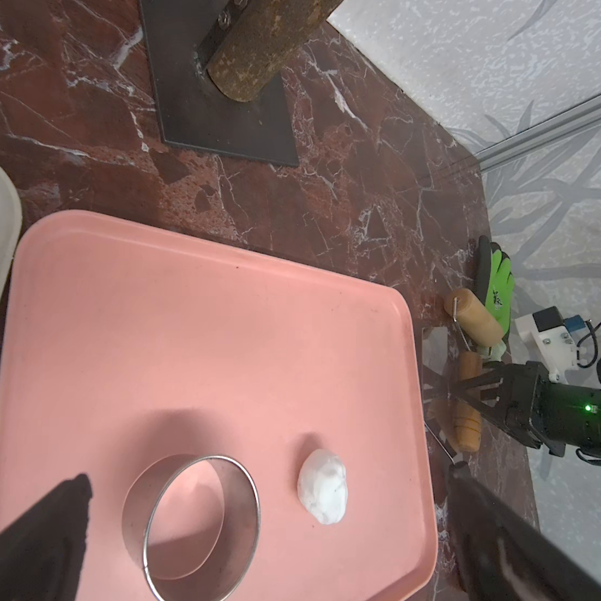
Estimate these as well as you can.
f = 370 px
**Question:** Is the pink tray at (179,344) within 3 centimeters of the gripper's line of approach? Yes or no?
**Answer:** No.

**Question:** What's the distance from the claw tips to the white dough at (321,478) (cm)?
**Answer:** 19.2 centimeters.

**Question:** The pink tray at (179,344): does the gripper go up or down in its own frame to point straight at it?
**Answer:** Down.

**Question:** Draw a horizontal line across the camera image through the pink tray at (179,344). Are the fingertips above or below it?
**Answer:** Below.

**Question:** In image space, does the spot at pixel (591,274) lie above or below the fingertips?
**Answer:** Above.

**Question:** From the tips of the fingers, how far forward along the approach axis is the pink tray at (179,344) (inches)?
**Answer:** 5.5 inches.

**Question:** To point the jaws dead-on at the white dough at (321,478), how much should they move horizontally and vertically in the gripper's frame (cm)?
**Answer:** 4.0 centimeters right / 14.6 centimeters down.

